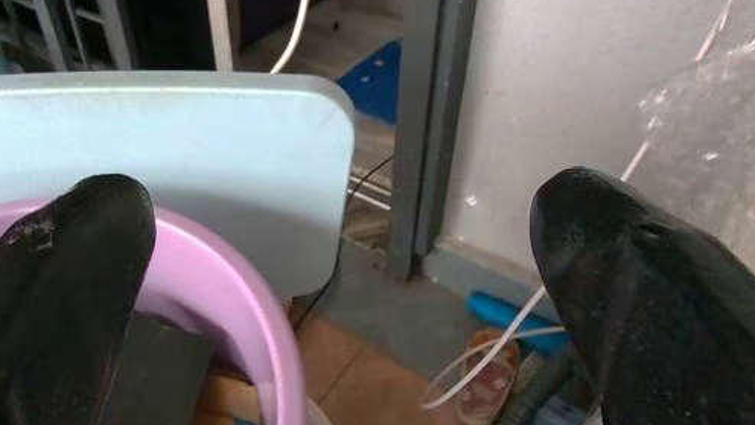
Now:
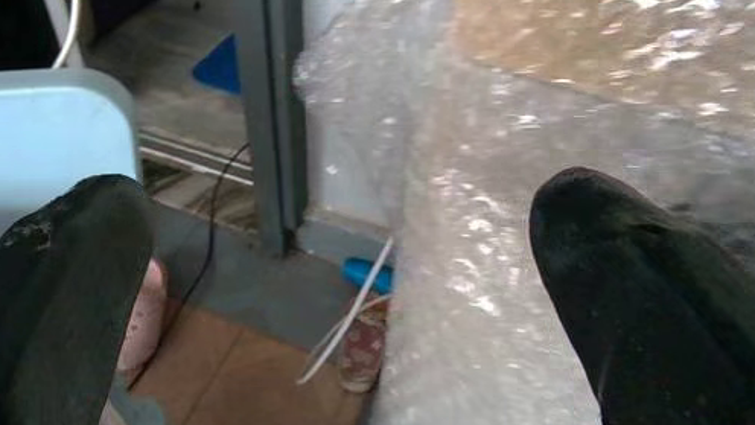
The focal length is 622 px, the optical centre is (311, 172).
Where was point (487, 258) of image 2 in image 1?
out of view
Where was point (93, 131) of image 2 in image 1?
[322, 136]
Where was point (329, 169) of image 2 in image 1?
[469, 200]
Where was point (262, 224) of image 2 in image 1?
[391, 246]
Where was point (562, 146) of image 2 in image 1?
out of view
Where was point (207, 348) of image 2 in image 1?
[328, 359]
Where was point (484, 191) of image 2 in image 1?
out of view
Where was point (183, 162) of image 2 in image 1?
hidden
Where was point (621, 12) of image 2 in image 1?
out of view
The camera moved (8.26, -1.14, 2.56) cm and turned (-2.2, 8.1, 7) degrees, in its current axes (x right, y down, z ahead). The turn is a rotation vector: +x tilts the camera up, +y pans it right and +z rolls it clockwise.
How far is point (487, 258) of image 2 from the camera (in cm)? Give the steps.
In image 1: out of view, so can't triangulate
Depth by eye: about 16.9 cm
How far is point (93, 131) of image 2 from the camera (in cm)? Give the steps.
In image 1: (322, 136)
Lens distortion: small
Corrected for the turn = (322, 136) rotated by (2.2, -8.1, -7) degrees = (228, 116)
Disparity in x = 228 - 93 = 135 px
Pixels from centre = 228 - 311 = -83 px
Depth = (focal length * move right - pixels from centre * move ahead) / disparity = (622 * 8.26 - (-83) * 2.56) / 135 = (5137.72 - (-212.48)) / 135 = 5350.2 / 135 = 39.6 cm
